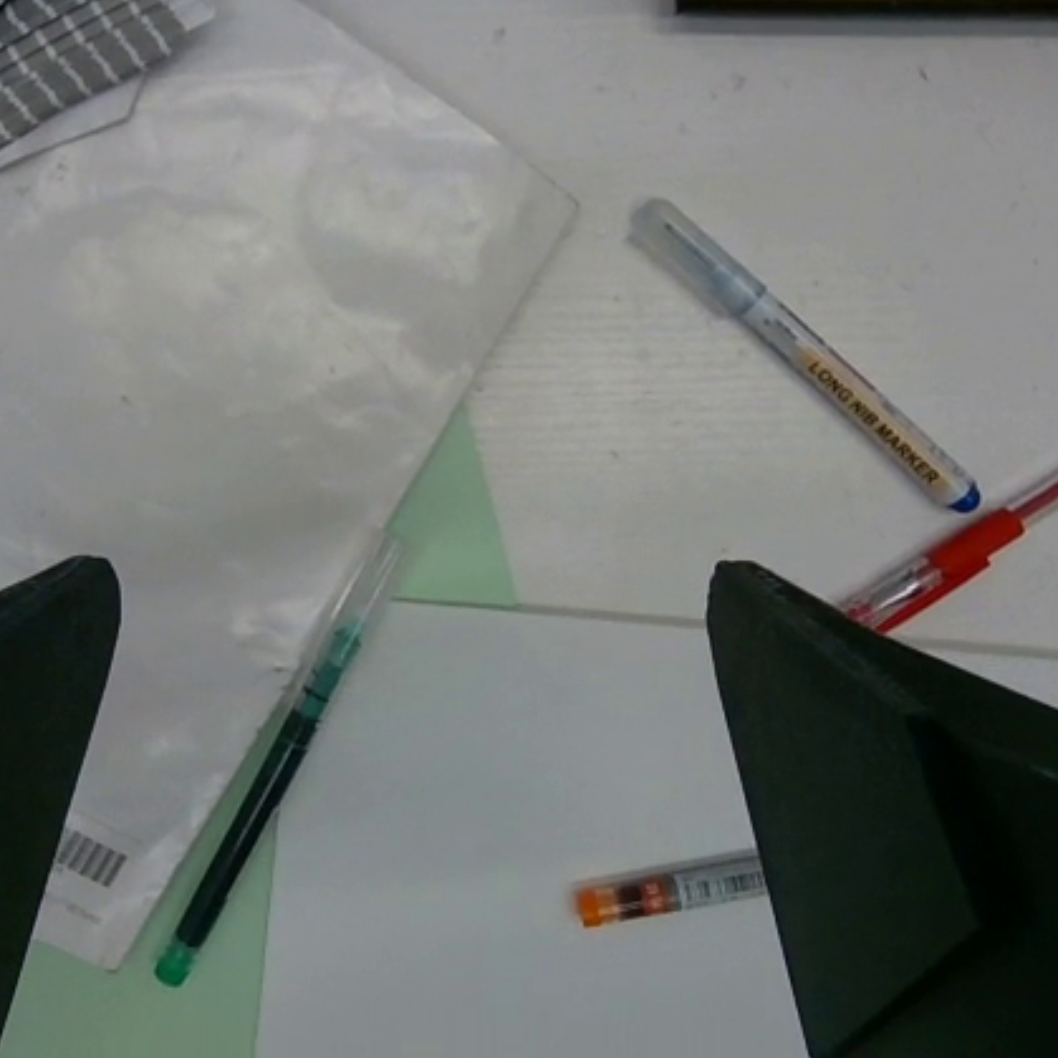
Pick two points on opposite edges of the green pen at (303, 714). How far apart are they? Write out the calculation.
Real size ≈ 13.8 cm
Edges: (165, 980), (393, 541)
Size in pixels = √((393 - 165)² + (980 - 541)²) = 495 px
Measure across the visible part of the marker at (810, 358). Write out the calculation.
Real size ≈ 13.4 cm
Edges: (640, 211), (978, 503)
Size in pixels = √((978 - 640)² + (503 - 211)²) = 447 px
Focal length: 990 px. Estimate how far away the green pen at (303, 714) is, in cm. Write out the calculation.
Depth = focal length · real size / size in pixels = 990 · 13.8 / 495 = 27.6 cm
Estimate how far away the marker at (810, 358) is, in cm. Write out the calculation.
Depth = focal length · real size / size in pixels = 990 · 13.4 / 447 = 29.7 cm
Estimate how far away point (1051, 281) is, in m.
0.306
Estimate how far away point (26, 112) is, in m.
0.244
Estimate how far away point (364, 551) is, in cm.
28.0
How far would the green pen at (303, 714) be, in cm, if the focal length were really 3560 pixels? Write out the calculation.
Depth = focal length · real size / size in pixels = 3560 · 13.8 / 495 = 99.2 cm
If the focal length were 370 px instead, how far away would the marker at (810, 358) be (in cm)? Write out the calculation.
Depth = focal length · real size / size in pixels = 370 · 13.4 / 447 = 11.1 cm
